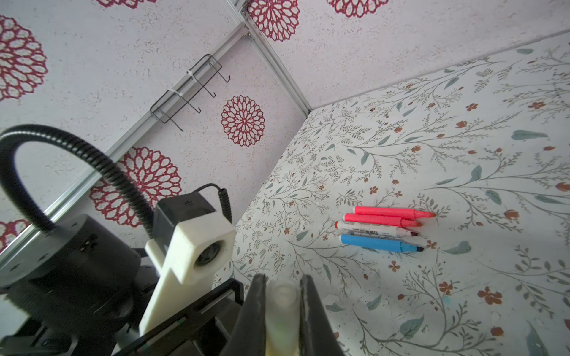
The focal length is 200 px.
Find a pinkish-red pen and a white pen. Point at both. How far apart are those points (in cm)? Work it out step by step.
Pinkish-red pen: pixel (410, 214), depth ~ 29.2 cm
White pen: pixel (383, 231), depth ~ 30.3 cm
Gap across the image ~ 4.5 cm
Depth gap = 30.3 - 29.2 = 1.1 cm
Distance = sqrt(gap across the image**2 + depth gap**2) = sqrt(4.5**2 + 1.1**2) = 4.6 cm
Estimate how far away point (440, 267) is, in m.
0.243
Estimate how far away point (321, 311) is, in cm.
6.6
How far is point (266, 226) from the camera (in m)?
0.525
